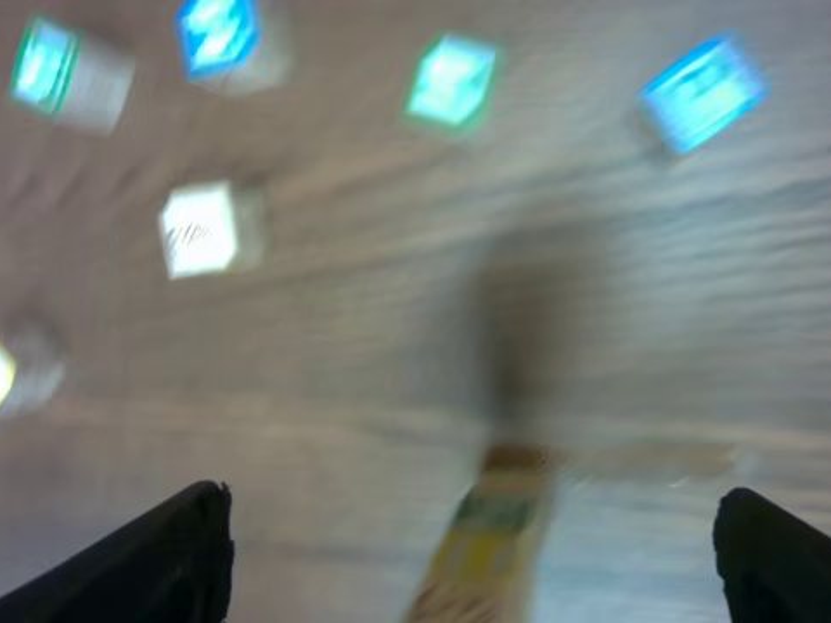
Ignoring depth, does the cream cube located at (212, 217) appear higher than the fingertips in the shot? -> Yes.
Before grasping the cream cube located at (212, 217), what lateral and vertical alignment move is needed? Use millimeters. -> 121 millimeters to the left, then 7 millimeters up.
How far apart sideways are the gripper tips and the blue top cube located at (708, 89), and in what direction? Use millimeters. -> 78 millimeters to the right.
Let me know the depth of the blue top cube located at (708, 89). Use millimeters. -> About 200 millimeters.
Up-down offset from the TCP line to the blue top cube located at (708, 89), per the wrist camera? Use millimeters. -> 60 millimeters up.
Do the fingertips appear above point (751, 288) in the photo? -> No.
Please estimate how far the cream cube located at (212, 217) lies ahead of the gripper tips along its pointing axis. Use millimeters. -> About 163 millimeters.
